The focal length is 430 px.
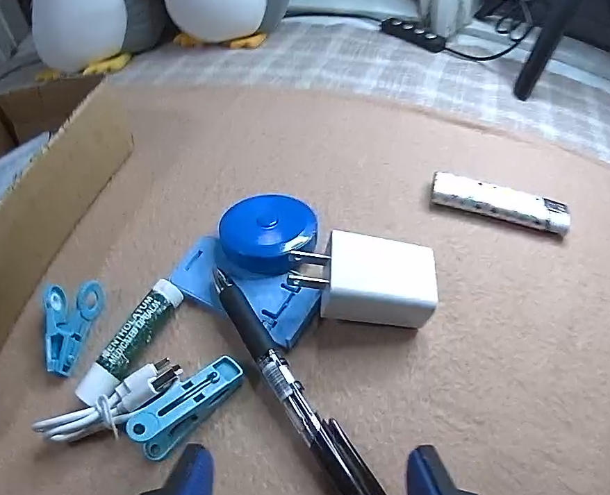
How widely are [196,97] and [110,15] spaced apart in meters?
0.18

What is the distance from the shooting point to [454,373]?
17.2 cm

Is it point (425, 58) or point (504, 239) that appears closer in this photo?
point (504, 239)

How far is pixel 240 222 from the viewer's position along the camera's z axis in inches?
8.45

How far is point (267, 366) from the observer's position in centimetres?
16.8

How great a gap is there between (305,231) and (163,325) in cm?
8.3

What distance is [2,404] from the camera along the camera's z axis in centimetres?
18.0

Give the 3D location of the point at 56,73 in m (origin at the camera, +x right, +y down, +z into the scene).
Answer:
(-0.299, -0.234, 0.437)

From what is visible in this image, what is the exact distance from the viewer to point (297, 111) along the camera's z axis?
303 mm

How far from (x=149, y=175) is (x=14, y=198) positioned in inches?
3.91

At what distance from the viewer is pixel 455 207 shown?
0.759 feet

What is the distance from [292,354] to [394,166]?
0.443 feet

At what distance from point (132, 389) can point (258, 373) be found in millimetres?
56

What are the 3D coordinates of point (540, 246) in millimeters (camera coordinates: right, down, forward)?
(129, -6, 212)

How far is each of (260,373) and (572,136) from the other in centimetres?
28.7

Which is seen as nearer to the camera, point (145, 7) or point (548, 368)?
point (548, 368)

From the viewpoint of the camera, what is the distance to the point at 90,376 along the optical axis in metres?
0.17

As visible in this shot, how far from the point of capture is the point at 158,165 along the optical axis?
28.1 cm

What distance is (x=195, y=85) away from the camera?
0.35 metres

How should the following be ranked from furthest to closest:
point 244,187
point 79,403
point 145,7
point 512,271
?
point 145,7 > point 244,187 > point 512,271 > point 79,403

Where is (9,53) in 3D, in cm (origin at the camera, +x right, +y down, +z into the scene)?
(-51.1, -38.3, 57.5)

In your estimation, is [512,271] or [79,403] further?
[512,271]

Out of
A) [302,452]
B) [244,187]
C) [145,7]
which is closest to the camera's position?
[302,452]
